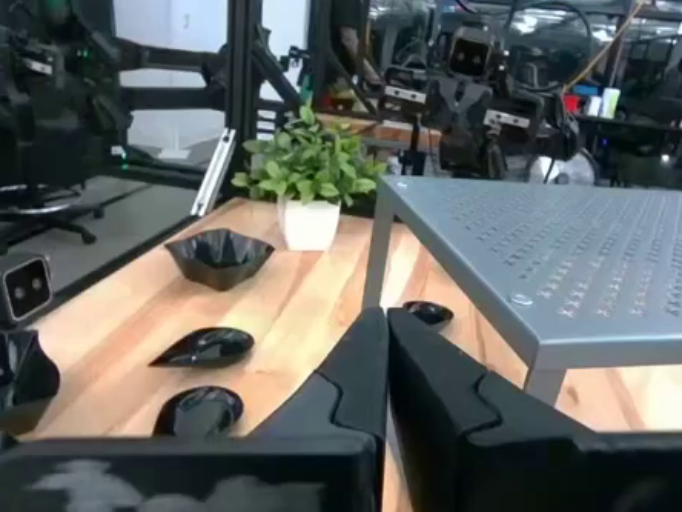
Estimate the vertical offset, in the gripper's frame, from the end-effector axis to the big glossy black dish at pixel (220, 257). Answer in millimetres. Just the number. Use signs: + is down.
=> 136
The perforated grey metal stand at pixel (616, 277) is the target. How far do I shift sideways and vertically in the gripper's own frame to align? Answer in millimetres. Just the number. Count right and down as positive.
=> [110, 34]
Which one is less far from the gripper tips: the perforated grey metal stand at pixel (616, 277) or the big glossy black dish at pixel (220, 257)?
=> perforated grey metal stand
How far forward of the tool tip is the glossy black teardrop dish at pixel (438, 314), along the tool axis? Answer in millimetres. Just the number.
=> 339
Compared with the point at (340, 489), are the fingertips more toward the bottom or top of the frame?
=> Top
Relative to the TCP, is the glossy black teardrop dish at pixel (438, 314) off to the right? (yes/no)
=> Yes
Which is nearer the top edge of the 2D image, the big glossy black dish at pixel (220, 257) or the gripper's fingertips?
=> The big glossy black dish at pixel (220, 257)
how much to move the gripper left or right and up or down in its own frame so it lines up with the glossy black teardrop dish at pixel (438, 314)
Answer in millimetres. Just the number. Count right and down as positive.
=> [76, 172]
